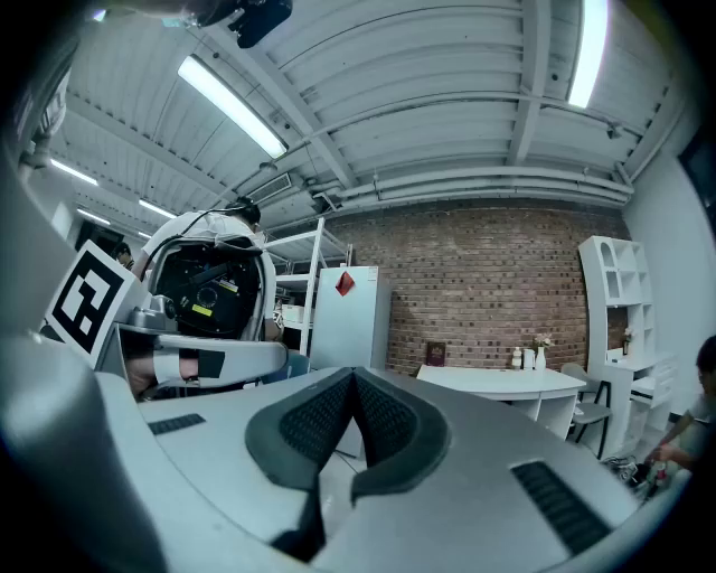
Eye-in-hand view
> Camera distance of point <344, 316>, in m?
The depth is 1.265 m.
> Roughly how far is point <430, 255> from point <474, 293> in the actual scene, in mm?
Estimated: 597 mm.
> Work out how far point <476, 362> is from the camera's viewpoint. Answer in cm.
That's 128.4 cm.
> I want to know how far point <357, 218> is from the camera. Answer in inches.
Around 87.7 in.
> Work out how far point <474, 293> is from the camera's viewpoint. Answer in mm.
It's 1431 mm away.
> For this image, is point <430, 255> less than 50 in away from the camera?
No
